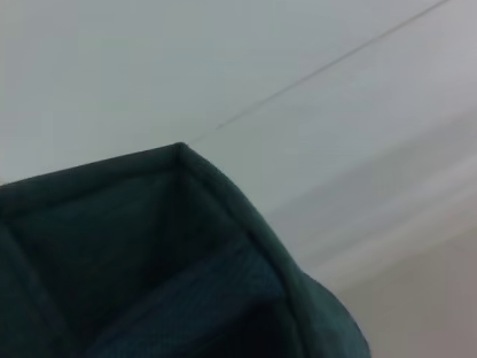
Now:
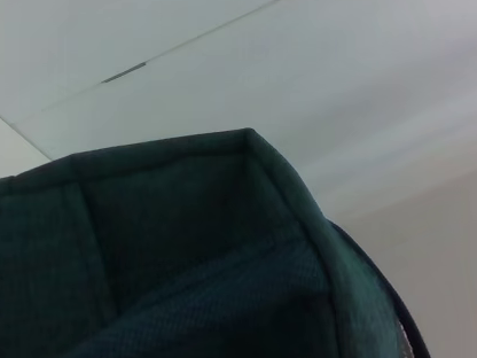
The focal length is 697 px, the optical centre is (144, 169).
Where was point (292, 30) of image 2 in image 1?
[327, 99]
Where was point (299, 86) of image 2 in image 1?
[344, 144]
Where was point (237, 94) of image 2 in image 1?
[281, 159]
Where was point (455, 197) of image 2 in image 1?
out of view
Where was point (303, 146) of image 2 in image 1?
[358, 193]
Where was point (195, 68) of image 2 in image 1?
[235, 144]
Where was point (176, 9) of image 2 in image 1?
[207, 100]
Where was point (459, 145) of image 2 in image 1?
out of view
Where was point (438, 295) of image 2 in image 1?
out of view
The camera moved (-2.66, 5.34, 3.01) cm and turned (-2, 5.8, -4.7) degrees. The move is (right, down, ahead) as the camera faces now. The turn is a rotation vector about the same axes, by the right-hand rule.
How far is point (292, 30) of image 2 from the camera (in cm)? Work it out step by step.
Match in image 1: (327, 99)
Lens distortion: small
With the camera's turn undone = (327, 99) rotated by (2, -5.8, 4.7) degrees = (260, 88)
Disparity in y = 88 - 30 = 58 px
Pixels from centre = 88 - 169 = -81 px
Depth = (focal length * move down - pixels from centre * move ahead) / disparity = (697 * 5.34 - (-81) * 3.01) / 58 = (3721.98 - (-243.81)) / 58 = 3965.79 / 58 = 68.4 cm
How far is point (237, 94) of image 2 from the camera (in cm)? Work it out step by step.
Match in image 1: (281, 159)
Lens distortion: small
With the camera's turn undone = (281, 159) rotated by (2, -5.8, 4.7) degrees = (210, 143)
Disparity in y = 143 - 94 = 49 px
Pixels from centre = 143 - 169 = -26 px
Depth = (focal length * move down - pixels from centre * move ahead) / disparity = (697 * 5.34 - (-26) * 3.01) / 49 = (3721.98 - (-78.26)) / 49 = 3800.24 / 49 = 77.6 cm
